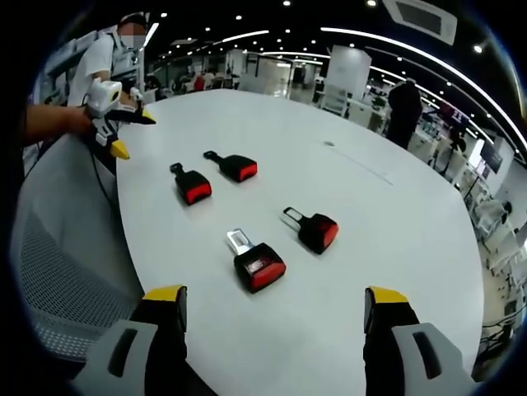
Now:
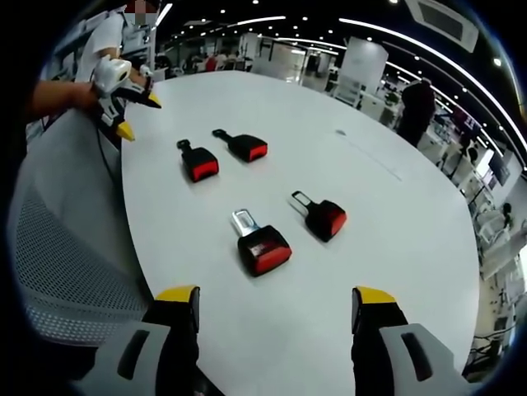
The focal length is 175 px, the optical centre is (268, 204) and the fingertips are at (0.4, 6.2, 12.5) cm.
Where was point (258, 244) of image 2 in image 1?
[254, 261]
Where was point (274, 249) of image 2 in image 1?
[269, 265]
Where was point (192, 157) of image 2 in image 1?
[185, 180]
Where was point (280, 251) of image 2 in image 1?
[274, 267]
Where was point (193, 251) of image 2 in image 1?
[192, 271]
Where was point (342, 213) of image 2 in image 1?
[333, 224]
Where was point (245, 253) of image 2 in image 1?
[242, 271]
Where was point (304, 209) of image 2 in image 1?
[296, 224]
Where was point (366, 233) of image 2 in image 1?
[360, 240]
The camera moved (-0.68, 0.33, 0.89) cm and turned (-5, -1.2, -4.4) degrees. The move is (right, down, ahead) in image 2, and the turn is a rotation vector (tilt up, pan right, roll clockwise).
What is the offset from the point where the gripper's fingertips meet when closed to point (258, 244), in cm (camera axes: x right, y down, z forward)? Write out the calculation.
Same point in image 1: (254, 261)
Lens distortion: small
Without the rotation = (254, 261) rotated by (5, 1.2, 4.4) degrees = (254, 243)
Shift in x = 254 - 258 = -4 px, too small to triangulate
Depth by eye: about 19.0 cm
Right of the camera = (x - centre x) * depth / focal length = (258 - 268) * 19.0 / 175 = -1.1 cm
Down from the camera = (y - centre y) * depth / focal length = (244 - 204) * 19.0 / 175 = 4.3 cm
Offset = (right, down, depth) - fingertips = (-1.1, 4.3, 19.0) - (0.4, 6.2, 12.5) = (-1.5, -1.9, 6.5) cm
Between the fingers? no
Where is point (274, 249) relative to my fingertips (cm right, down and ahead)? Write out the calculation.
Same point in image 1: (269, 265)
Lens distortion: small
Without the rotation = (269, 265) rotated by (5, 1.2, 4.4) degrees = (269, 248)
Shift in x = 269 - 274 = -5 px, too small to triangulate
Depth by eye: about 18.8 cm
Right of the camera = (x - centre x) * depth / focal length = (274 - 268) * 18.8 / 175 = 0.6 cm
Down from the camera = (y - centre y) * depth / focal length = (249 - 204) * 18.8 / 175 = 4.8 cm
Offset = (right, down, depth) - fingertips = (0.6, 4.8, 18.8) - (0.4, 6.2, 12.5) = (0.2, -1.4, 6.3) cm
Between the fingers? no
